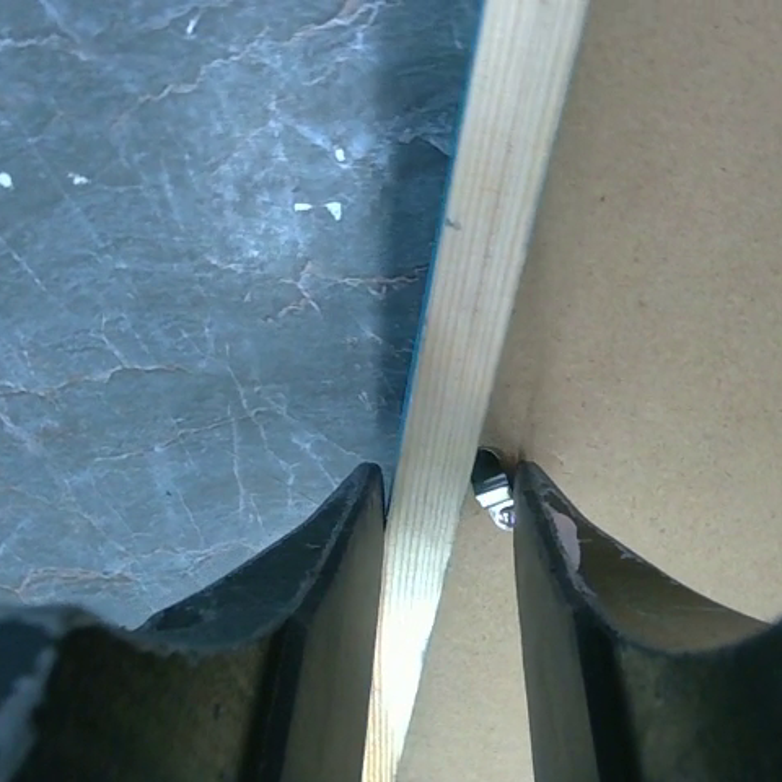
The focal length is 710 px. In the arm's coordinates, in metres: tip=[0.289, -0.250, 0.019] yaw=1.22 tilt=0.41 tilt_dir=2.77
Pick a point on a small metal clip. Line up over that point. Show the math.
Small metal clip: pixel (489, 471)
Where the gripper would land: (446, 452)
Error right in the image ≈ 0.010 m
Error up in the image ≈ -0.005 m
Image right, in the arm's axes = (cos(yaw), sin(yaw)) = (cos(1.22), sin(1.22)) = (0.344, 0.939)
Image up, in the arm's axes = (-sin(yaw), cos(yaw)) = (-0.939, 0.344)
Move = error right * image right + error up * image up = 0.010 * (0.344, 0.939) + (-0.005) * (-0.939, 0.344) = (0.008, 0.008) m
Target = tip + move = (0.289, -0.250) + (0.008, 0.008) = (0.297, -0.242) m
Length of the move = sqrt(0.008^2 + 0.008^2) = 0.011 m
Lined up before moving (within 0.02 m)? 0.011 < 0.02, so yes
